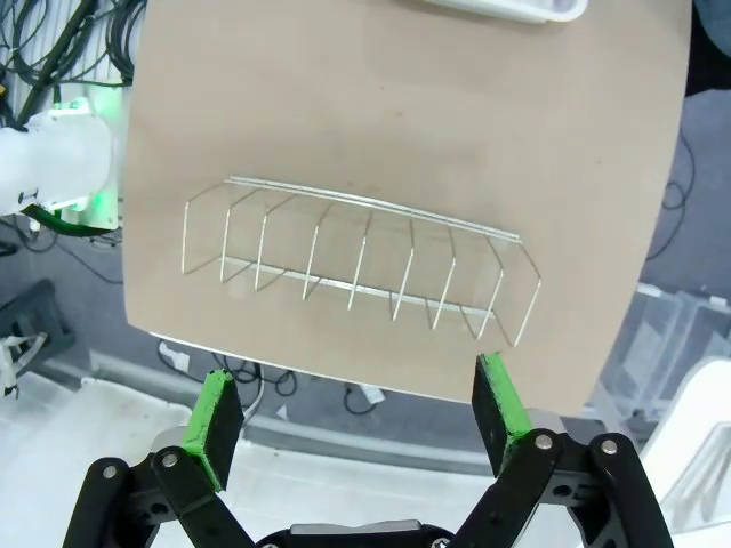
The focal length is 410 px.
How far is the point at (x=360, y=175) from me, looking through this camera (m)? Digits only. 0.40
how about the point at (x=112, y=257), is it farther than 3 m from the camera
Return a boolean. False
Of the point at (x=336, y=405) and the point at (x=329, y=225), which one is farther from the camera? point at (x=336, y=405)
